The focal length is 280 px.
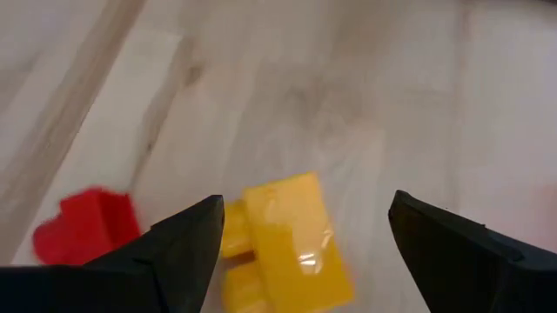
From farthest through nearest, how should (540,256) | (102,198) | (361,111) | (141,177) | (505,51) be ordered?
1. (505,51)
2. (361,111)
3. (141,177)
4. (102,198)
5. (540,256)

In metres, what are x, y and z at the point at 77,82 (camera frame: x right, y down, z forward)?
(-0.136, -0.051, 0.187)

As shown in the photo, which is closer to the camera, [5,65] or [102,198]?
[102,198]

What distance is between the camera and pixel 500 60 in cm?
22.6

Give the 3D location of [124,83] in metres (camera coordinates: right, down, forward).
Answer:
(-0.106, -0.051, 0.190)

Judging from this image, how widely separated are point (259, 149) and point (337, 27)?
12.0 cm

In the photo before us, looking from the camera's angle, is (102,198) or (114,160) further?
(114,160)

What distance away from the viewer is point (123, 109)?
0.184 m

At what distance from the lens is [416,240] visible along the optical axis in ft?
0.278

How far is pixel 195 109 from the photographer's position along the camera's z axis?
188 mm

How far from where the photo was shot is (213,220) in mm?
93

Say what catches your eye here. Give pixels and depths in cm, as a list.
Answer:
- small yellow studded plastic brick (283, 243): 13.3 cm

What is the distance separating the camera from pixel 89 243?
0.422ft

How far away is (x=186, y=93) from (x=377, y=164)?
137 mm

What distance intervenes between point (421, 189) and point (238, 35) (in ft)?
0.559

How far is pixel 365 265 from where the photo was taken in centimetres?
16.6

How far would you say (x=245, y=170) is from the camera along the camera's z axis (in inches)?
7.00

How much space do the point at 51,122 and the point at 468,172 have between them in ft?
0.905
